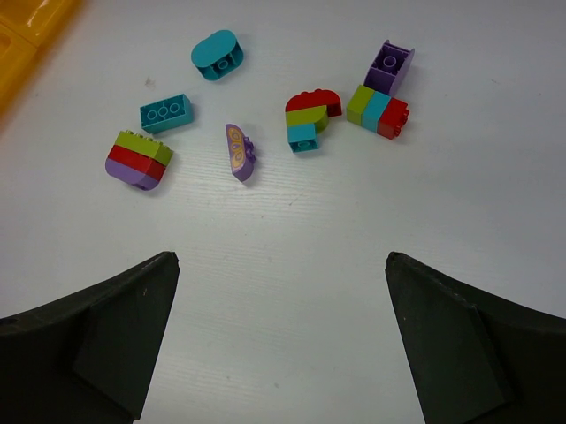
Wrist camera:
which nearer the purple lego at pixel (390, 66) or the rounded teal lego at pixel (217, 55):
the purple lego
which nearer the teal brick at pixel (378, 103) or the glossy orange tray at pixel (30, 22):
the teal brick
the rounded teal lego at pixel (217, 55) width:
59 millimeters
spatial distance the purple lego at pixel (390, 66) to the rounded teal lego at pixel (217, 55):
209 millimeters
